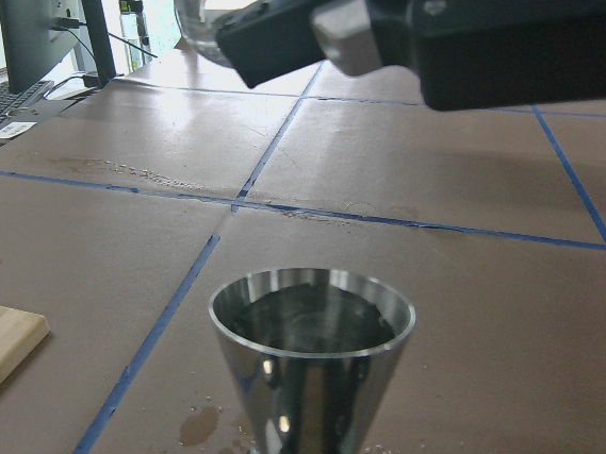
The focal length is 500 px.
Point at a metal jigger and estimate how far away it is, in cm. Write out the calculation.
Position in the image: (311, 401)
Edge pixels: (229, 366), (394, 366)
Apparent size = 394 - 229 = 165 px
Physical size: about 4.4 cm
Distance from the camera = focal length * physical size / apparent size = 500 * 4.4 / 165 = 13.3 cm
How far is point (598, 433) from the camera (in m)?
0.323
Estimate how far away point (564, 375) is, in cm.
36.4
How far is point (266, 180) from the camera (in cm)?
64.1
